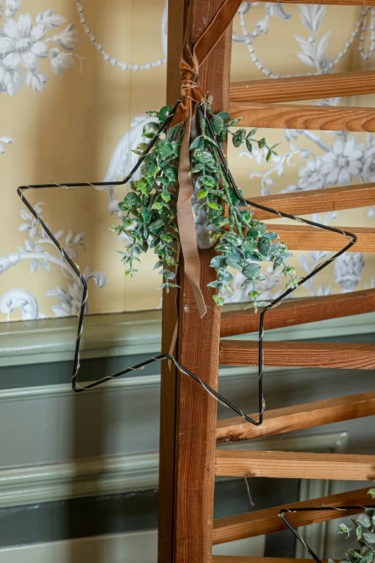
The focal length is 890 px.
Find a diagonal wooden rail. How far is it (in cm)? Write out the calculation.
Pixel: (274, 520)
Edge pixels: (213, 534), (368, 495)
Apparent size = sqrt((368 - 213)**2 + (534 - 495)**2) = 160 px
Real size ~ 20.5 cm
Distance = focal length * real size / apparent size = 890 * 20.5 / 160 = 114.0 cm
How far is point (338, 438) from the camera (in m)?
1.378
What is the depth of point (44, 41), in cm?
110.7
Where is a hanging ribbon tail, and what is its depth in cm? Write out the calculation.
Pixel: (188, 221)
Edge pixels: (190, 109), (201, 318)
Apparent size = sqrt((201 - 190)**2 + (318 - 109)**2) = 209 px
Real size ~ 20.2 cm
Distance = focal length * real size / apparent size = 890 * 20.2 / 209 = 86.0 cm
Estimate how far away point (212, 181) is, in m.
0.850
